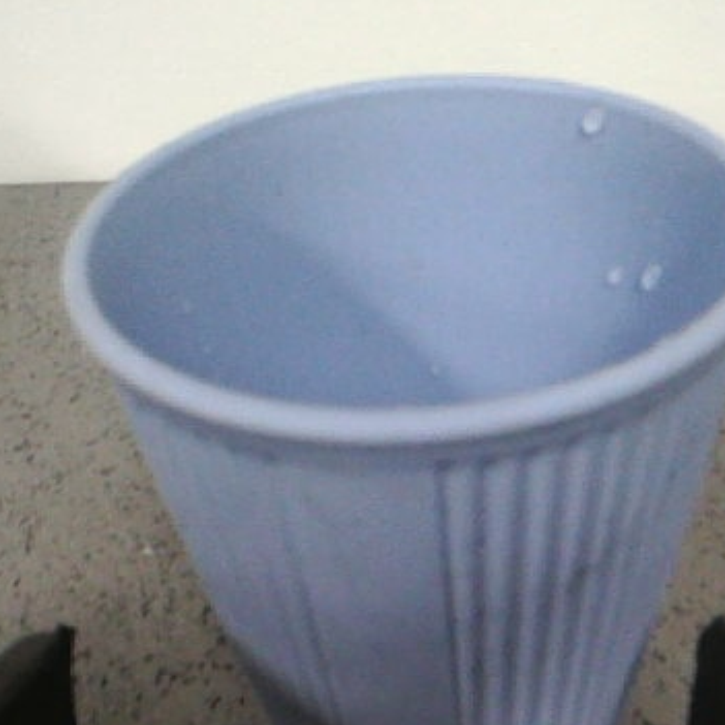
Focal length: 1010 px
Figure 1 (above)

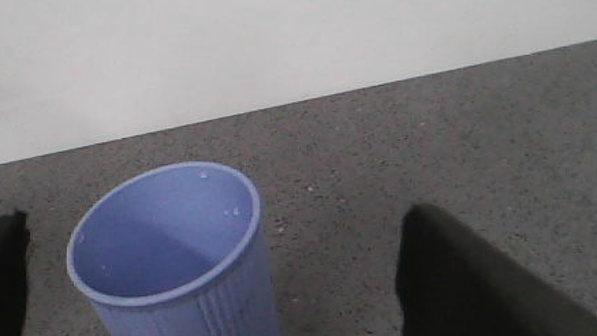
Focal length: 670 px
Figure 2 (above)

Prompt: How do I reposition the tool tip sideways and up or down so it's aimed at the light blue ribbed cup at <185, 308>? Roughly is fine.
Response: 1 centimeter to the left, then 10 centimeters down

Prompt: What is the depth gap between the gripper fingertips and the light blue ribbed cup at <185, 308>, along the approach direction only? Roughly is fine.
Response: 10 centimeters

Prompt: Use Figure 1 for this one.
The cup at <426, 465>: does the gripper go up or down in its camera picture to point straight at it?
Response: up

